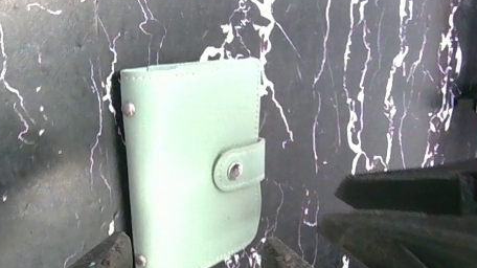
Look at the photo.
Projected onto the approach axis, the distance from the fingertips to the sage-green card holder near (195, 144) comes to 70 mm.
